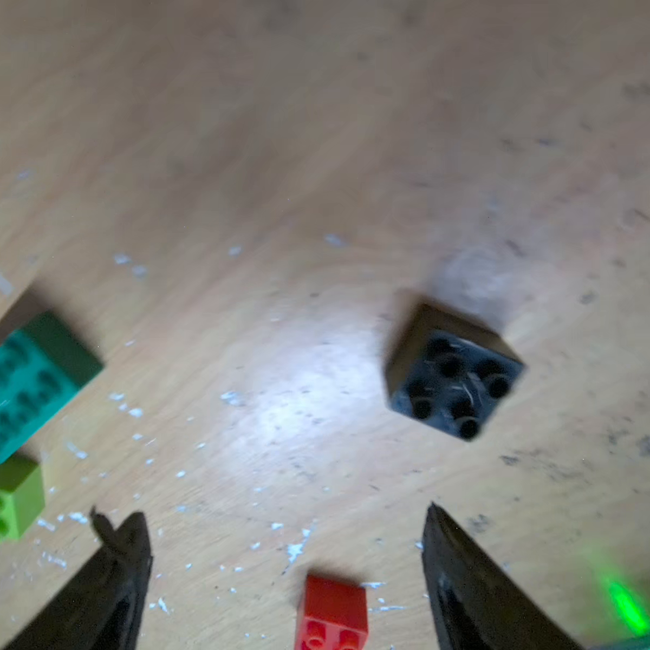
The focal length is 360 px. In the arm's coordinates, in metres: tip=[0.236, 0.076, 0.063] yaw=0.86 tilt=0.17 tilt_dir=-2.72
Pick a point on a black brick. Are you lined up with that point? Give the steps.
Black brick: pixel (454, 376)
Where the gripper would land: (301, 399)
Offset right in the picture ~ 0.049 m
Offset up in the picture ~ 0.025 m
Picture right, in the arm's axes = (cos(yaw), sin(yaw)) = (cos(0.86), sin(0.86)) = (0.652, 0.758)
Picture up, in the arm's axes = (-sin(yaw), cos(yaw)) = (-0.758, 0.652)
Move = offset right * picture right + offset up * picture up = 0.049 * (0.652, 0.758) + 0.025 * (-0.758, 0.652) = (0.013, 0.053) m
Target = tip + move = (0.236, 0.076) + (0.013, 0.053) = (0.249, 0.129) m
Distance to move = sqrt(0.013**2 + 0.053**2) = 0.055 m
Lined up (within 0.02 m)? 0.055 >= 0.02, so no
